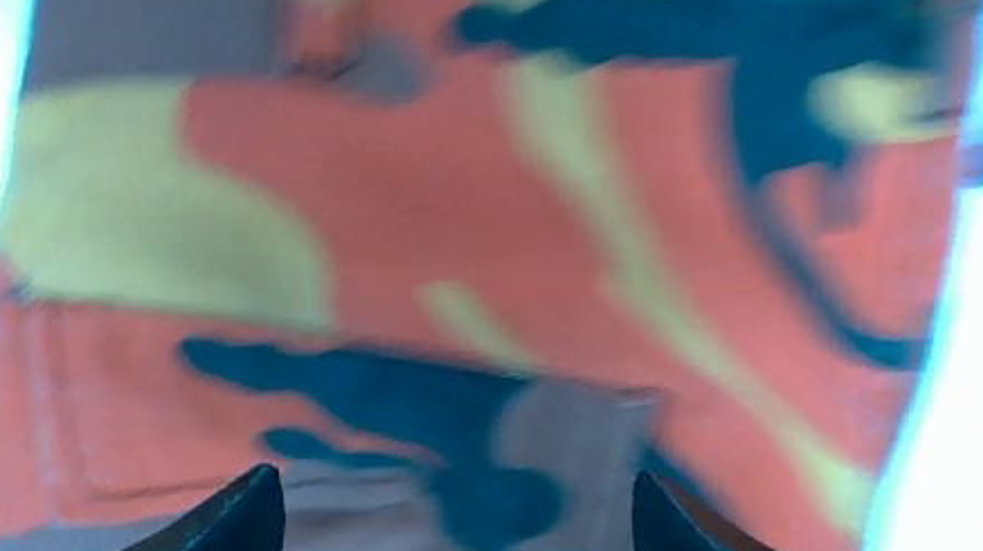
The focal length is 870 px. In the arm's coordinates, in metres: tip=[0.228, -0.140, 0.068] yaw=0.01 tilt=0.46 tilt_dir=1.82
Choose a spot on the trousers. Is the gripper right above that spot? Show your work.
Trousers: at (489, 297)
Where the gripper would land: (462, 427)
Offset right in the image ~ 0.005 m
Offset up in the image ~ 0.029 m
Image right, in the arm's axes = (cos(yaw), sin(yaw)) = (cos(0.01), sin(0.01)) = (1.000, 0.010)
Image up, in the arm's axes = (-sin(yaw), cos(yaw)) = (-0.010, 1.000)
Move = offset right * image right + offset up * image up = 0.005 * (1.000, 0.010) + 0.029 * (-0.010, 1.000) = (0.005, 0.029) m
Goal = tip + move = (0.228, -0.140) + (0.005, 0.029) = (0.233, -0.111) m
Distance to move = sqrt(0.005**2 + 0.029**2) = 0.029 m
Lined up (within 0.02 m)? 0.029 >= 0.02, so no
